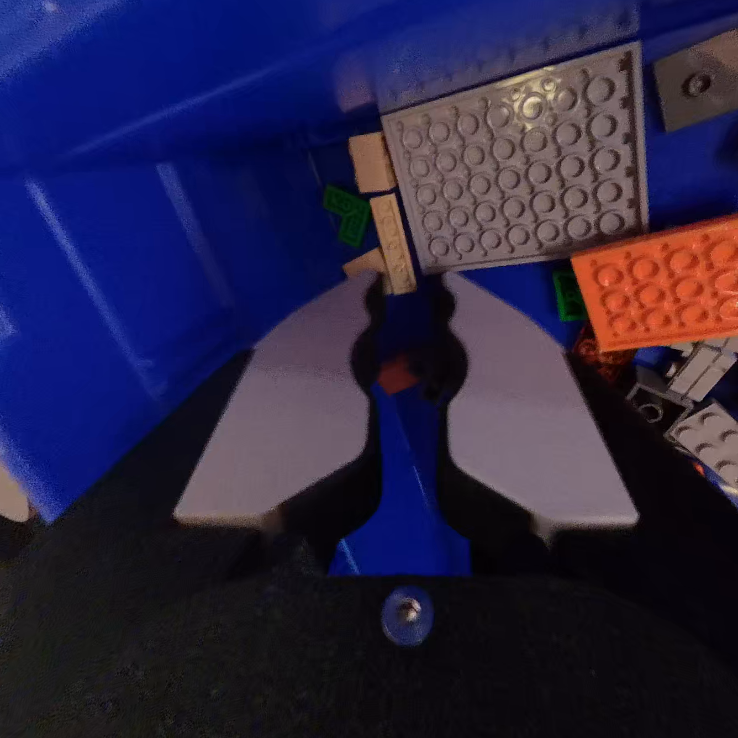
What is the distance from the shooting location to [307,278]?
0.136 metres

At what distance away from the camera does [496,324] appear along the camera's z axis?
100mm

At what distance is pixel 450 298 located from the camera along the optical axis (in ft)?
0.360

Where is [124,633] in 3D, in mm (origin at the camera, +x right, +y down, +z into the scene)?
(-27, 28, 59)

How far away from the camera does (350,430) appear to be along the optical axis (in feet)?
0.258

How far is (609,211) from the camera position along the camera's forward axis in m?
0.099

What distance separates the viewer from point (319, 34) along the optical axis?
50 millimetres

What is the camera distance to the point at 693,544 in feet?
0.196

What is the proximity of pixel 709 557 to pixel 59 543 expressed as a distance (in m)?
0.086

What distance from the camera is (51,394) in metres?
0.088

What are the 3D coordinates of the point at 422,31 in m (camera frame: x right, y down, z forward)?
(0.008, -0.047, 0.054)

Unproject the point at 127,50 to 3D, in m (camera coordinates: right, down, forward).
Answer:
(-0.024, -0.033, 0.044)

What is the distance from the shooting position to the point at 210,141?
0.094 metres
